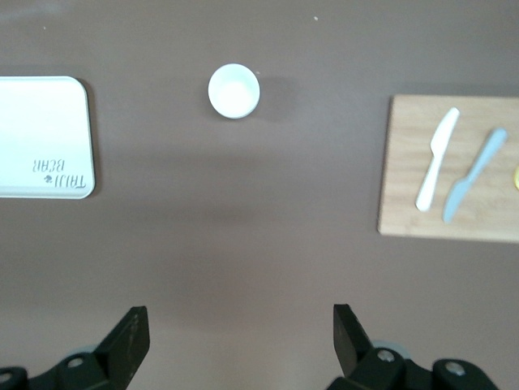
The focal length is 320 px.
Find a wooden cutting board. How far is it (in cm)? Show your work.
Position in the image: (487, 215)
Edges: (448, 237), (452, 96)
Size in the image = √((452 − 448)² + (237 − 96)²) = 141 px
Real size ≈ 23.9 cm
Depth = focal length × real size / size in the image = 320 × 23.9 / 141 = 54.2 cm
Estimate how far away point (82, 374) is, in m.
0.10
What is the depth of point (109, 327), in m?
0.65
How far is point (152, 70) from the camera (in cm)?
54.5
